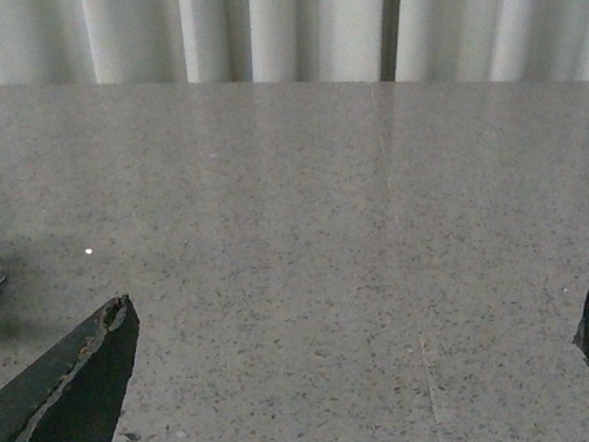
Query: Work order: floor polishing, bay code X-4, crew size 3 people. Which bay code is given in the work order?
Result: Bay code X-4
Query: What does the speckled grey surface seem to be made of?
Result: It seems to be made of polished stone or terrazzo.
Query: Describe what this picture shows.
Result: A mostly bare, speckled grey surface stretches back to a pale, pleated backdrop, with dark gripper fingertips poking in at the lower left and right edges.
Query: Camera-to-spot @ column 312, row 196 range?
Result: 44.4 centimeters
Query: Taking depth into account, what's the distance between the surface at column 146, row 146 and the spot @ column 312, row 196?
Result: 18.2 centimeters
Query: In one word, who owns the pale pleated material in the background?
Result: Unknown
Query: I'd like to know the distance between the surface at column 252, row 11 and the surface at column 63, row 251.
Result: 38.8 centimeters
